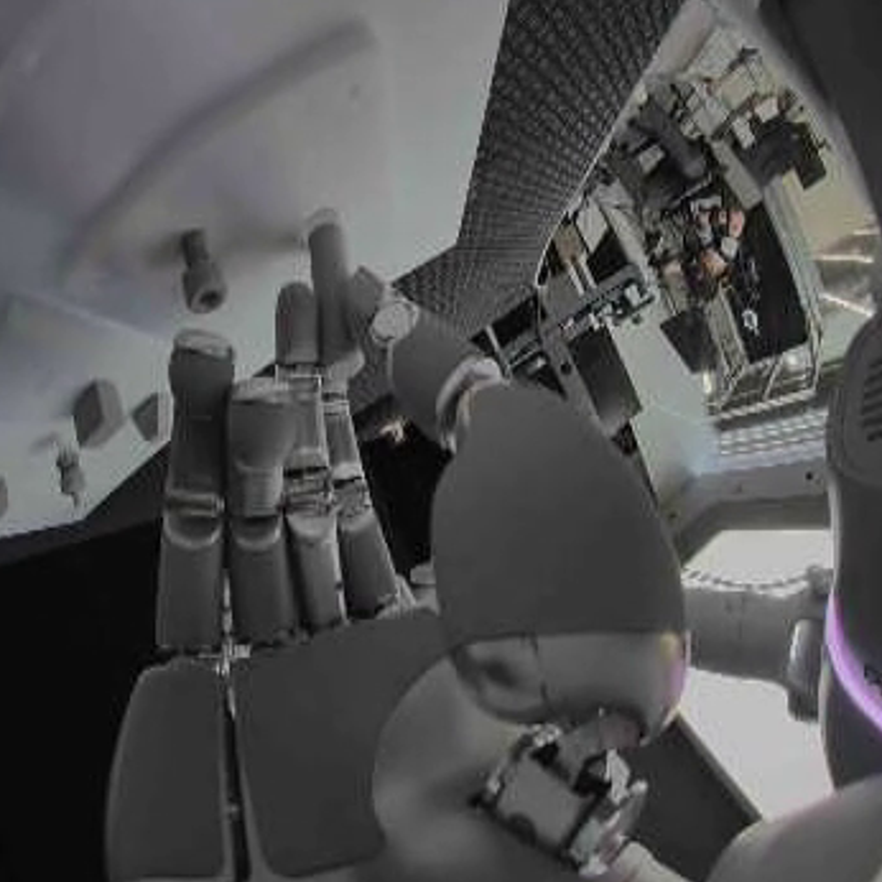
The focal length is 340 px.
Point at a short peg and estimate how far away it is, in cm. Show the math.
Pixel: (202, 271)
Edges: (200, 230), (205, 311)
Span in pixels = sqrt((205 - 200)^2 + (311 - 230)^2) = 81 px
Actual span: about 2.2 cm
Depth = focal length * actual span / span in pixels = 340 * 2.2 / 81 = 9.2 cm
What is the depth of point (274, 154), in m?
0.09
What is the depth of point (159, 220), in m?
0.08
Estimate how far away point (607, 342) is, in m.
1.18
